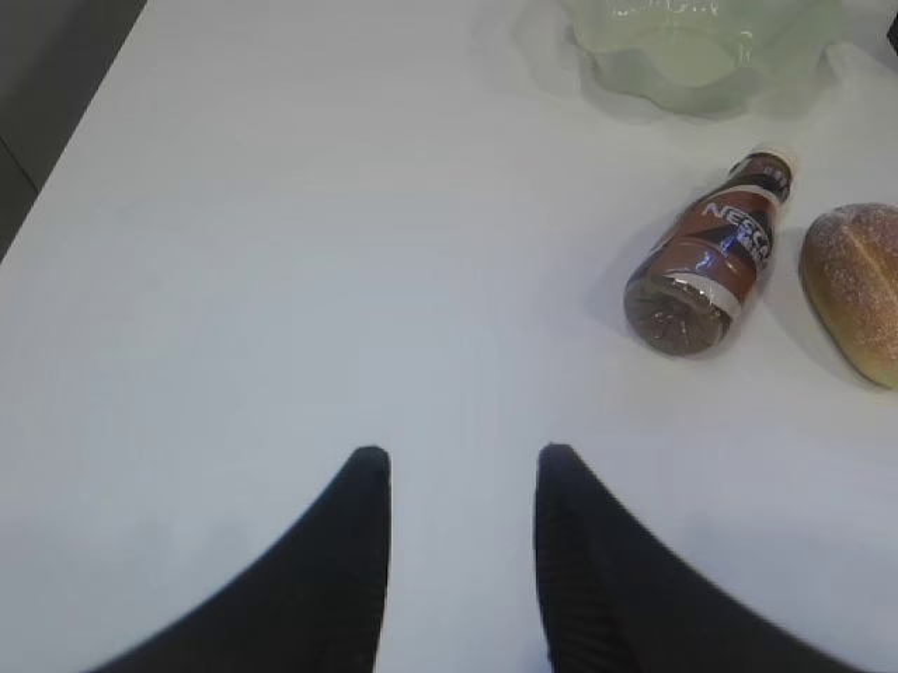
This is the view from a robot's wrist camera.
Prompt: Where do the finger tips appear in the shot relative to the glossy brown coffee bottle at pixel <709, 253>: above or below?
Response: Below

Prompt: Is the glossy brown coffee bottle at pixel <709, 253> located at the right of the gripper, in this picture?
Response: Yes

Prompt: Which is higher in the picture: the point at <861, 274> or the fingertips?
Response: The point at <861, 274>

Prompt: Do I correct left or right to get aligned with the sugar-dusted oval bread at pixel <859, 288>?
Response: right

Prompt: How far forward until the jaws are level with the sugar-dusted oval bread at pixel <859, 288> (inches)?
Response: 9.6

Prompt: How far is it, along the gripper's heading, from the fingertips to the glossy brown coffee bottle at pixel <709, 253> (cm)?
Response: 25.3

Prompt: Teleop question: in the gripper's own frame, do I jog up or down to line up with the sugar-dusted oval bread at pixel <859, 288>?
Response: down

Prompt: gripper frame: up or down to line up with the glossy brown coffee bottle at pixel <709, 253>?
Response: down

